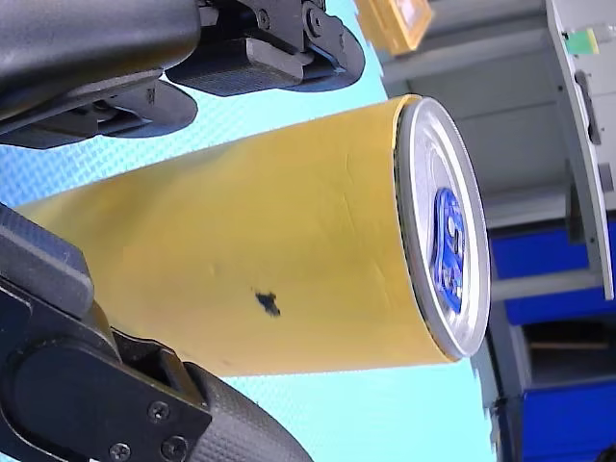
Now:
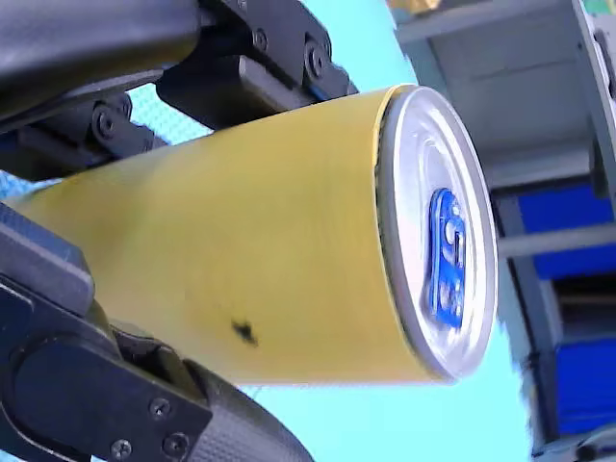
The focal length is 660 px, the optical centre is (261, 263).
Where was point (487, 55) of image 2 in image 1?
[466, 98]
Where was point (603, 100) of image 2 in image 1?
[581, 142]
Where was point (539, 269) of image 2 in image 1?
[511, 314]
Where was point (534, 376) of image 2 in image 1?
[500, 422]
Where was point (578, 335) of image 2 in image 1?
[545, 382]
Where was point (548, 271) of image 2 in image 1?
[519, 317]
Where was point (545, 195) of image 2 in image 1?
[518, 241]
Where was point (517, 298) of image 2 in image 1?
[486, 343]
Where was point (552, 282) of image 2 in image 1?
[523, 328]
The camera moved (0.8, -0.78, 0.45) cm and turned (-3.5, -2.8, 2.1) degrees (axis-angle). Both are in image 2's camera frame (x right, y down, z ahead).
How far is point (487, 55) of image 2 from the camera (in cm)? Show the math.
Same point in image 1: (466, 98)
Lens distortion: too large to triangulate
Depth ≈ 227.9 cm
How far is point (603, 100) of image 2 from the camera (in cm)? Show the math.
Same point in image 1: (581, 142)
Lens distortion: too large to triangulate
Depth ≈ 142.8 cm
